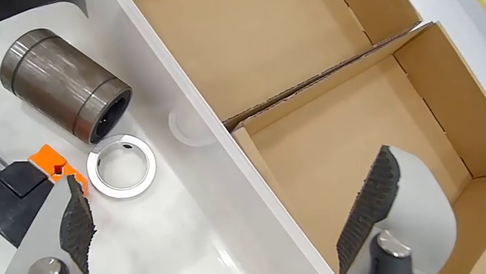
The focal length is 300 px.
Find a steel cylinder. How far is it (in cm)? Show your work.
Location: (50, 74)
Endpoints: (44, 113), (84, 54)
Size in pixels = sqrt((84 - 44)**2 + (113 - 54)**2) = 71 px
Actual size ~ 4.7 cm
Distance = focal length * actual size / size in pixels = 300 * 4.7 / 71 = 19.9 cm
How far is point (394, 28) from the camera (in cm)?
36.1
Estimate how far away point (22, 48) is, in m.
0.184
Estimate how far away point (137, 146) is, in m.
0.240
